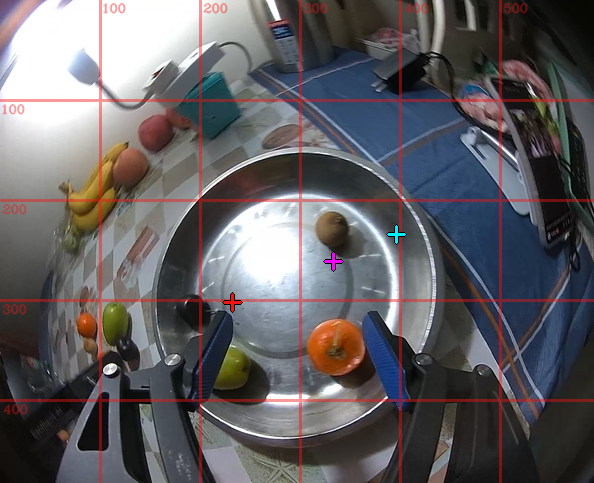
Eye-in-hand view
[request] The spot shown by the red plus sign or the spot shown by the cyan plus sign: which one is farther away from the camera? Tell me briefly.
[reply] The spot shown by the red plus sign, it's more distant.
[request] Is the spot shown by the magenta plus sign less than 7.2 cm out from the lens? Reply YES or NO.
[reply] NO
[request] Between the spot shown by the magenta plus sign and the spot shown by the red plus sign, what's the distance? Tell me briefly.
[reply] About 9.3 cm apart.
